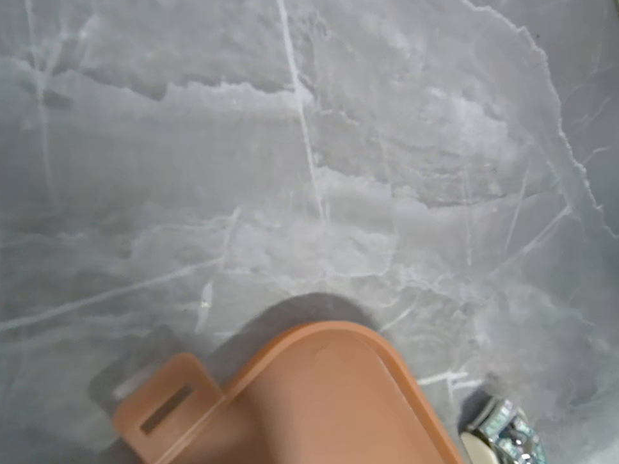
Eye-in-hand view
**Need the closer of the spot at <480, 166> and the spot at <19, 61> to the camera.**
spot at <19, 61>

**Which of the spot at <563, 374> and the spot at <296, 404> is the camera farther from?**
spot at <563, 374>

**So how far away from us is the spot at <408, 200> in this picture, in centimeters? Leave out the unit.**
12.7

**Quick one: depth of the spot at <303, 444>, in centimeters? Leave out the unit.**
10.7

